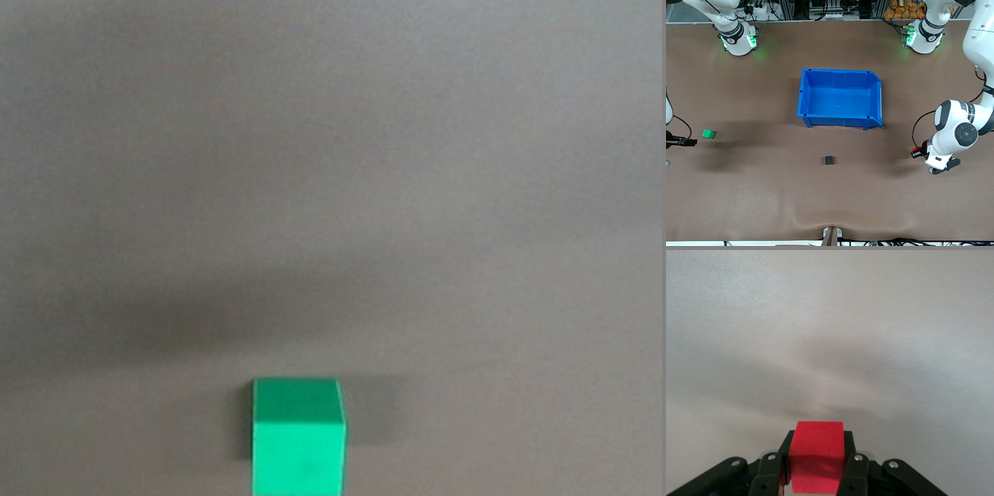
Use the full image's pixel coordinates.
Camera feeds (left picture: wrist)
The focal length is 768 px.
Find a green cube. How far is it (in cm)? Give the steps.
Location: (299, 441)
Edges: (252, 438), (346, 438)
Size in the image = 346 - 252 = 94 px
Physical size: about 3.6 cm
Distance from the camera = focal length * physical size / size in the image = 768 * 3.6 / 94 = 29.4 cm
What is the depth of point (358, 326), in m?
0.312
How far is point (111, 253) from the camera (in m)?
0.298
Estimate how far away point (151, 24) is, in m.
0.266
